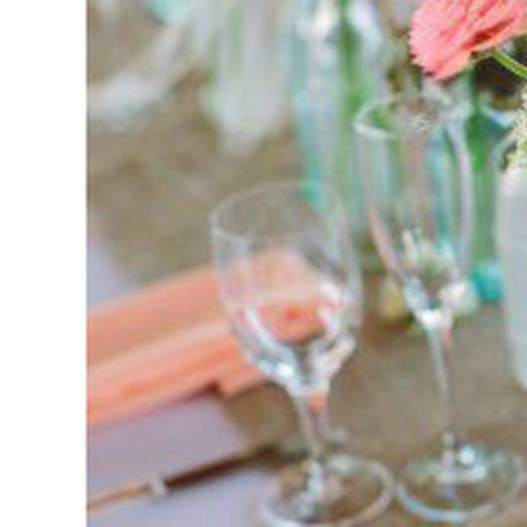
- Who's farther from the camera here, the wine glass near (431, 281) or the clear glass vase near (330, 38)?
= clear glass vase
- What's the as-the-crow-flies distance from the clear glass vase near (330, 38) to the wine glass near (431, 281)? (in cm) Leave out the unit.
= 25
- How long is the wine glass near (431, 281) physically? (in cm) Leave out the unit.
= 19
